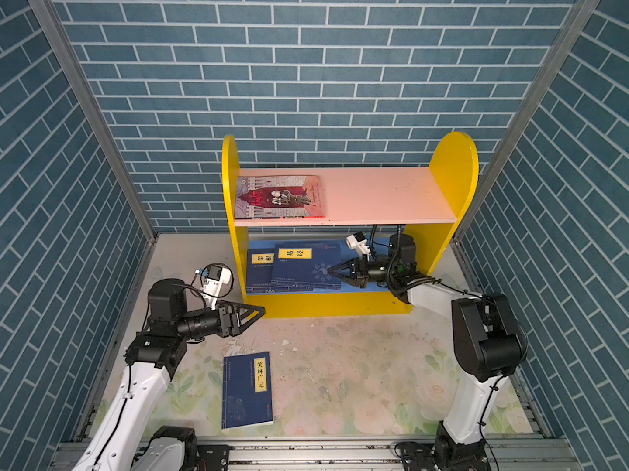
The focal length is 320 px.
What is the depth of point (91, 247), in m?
0.919
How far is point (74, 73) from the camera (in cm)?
82.3
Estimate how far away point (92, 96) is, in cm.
88.4
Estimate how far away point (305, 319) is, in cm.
101.6
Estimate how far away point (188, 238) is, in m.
1.260
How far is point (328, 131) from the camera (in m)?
0.967
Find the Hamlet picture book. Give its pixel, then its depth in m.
(267, 197), 0.738 m
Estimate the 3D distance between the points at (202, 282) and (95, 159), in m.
0.602
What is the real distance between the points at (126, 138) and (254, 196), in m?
0.546
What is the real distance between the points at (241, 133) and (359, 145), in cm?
36.4
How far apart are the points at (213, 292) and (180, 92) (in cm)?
59.3
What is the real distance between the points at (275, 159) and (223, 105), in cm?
22.2
